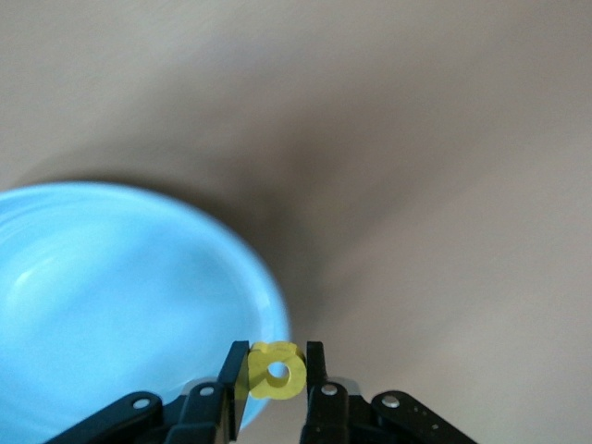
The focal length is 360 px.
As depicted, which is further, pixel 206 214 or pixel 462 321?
pixel 462 321

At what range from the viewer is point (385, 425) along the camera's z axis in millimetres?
103

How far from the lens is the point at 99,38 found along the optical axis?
0.159 metres

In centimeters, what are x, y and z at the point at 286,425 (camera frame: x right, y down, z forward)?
(-1.0, 15.2, 27.2)

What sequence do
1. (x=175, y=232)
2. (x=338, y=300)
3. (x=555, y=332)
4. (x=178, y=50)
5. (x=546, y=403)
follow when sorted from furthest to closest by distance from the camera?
(x=546, y=403) > (x=555, y=332) > (x=338, y=300) > (x=175, y=232) > (x=178, y=50)

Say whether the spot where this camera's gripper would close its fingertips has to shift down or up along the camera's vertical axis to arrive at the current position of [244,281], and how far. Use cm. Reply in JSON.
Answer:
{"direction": "up", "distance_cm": 3.1}

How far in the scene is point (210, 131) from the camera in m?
0.182

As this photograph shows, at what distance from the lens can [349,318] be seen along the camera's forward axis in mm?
243

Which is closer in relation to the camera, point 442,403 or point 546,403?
point 442,403

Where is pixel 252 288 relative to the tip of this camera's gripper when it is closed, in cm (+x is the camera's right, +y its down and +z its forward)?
(-1.6, -2.7, 3.9)

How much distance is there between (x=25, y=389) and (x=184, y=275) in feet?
0.398

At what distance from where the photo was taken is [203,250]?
196 mm

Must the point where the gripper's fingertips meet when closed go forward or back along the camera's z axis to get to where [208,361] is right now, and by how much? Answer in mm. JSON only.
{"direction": "forward", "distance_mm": 62}

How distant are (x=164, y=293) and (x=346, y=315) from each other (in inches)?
4.62

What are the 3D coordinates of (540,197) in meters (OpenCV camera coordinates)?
(0.158, -0.019, 0.232)

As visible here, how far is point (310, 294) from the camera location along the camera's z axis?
0.230 m

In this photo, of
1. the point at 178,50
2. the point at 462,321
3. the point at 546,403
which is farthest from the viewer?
the point at 546,403

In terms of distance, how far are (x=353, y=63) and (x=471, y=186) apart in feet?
0.345

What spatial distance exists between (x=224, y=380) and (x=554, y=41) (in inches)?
9.34

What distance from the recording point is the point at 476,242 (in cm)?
23.7

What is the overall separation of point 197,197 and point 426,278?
15.8cm

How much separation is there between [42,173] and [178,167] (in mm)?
66

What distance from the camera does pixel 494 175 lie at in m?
0.220

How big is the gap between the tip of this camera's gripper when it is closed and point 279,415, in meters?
0.130

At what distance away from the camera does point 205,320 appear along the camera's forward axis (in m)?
0.216

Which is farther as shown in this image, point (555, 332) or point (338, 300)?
point (555, 332)

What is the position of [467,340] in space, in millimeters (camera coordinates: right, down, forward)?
(128, 87, 270)
